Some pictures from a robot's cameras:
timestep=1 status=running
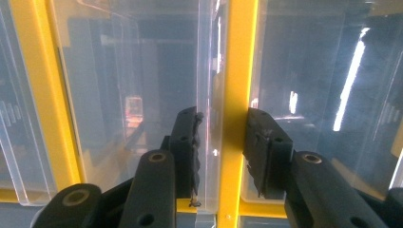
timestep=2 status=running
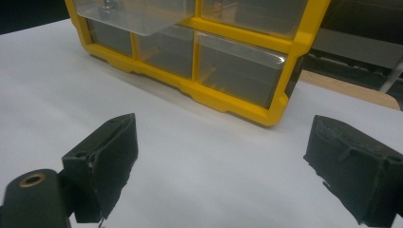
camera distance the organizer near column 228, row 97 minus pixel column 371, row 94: -4.2 inches
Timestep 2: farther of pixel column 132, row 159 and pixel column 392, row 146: Pixel column 392, row 146
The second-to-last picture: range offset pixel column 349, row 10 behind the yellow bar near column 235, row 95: 2.4 inches
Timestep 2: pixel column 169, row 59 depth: 12.7 inches
